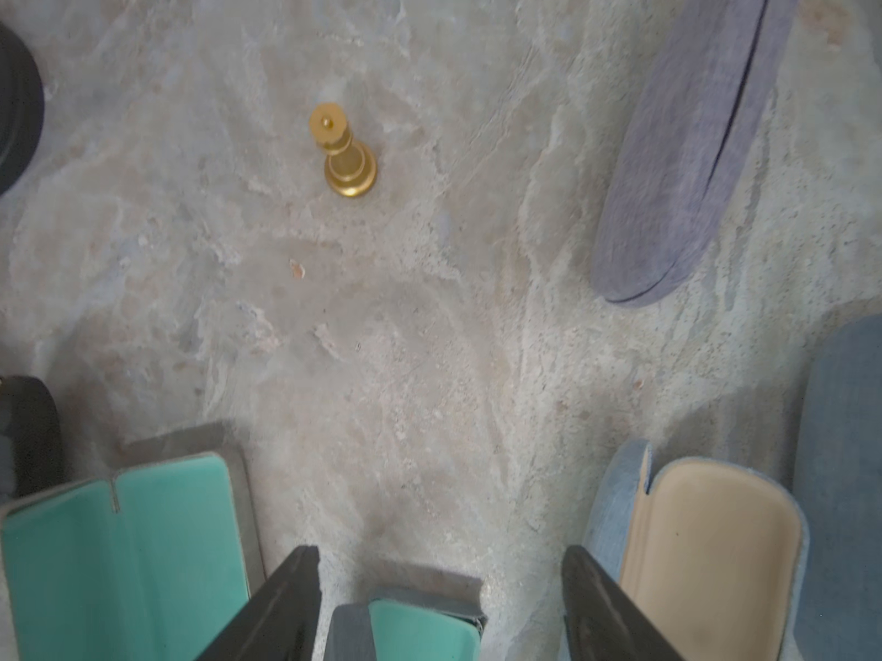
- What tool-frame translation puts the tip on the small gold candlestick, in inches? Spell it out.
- Left by two inches, then up by three inches, then forward by six inches.
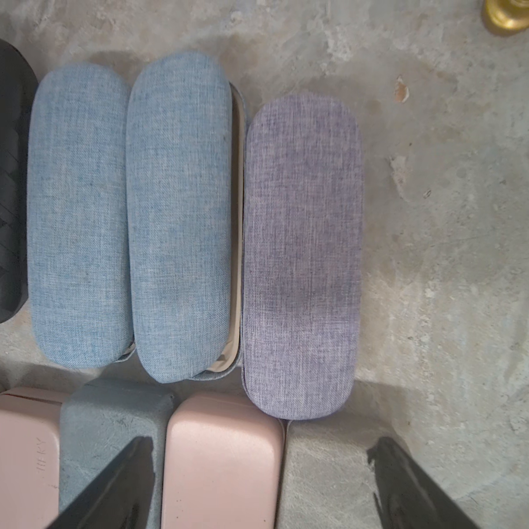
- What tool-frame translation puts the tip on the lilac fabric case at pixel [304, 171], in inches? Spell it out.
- Right by one inch, then up by three inches, then forward by four inches.
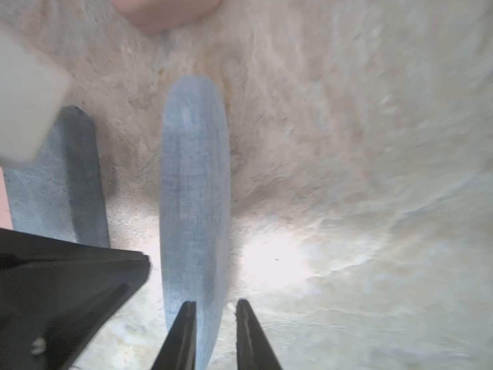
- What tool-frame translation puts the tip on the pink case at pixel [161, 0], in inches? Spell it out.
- Left by one inch, then up by five inches, then forward by four inches.
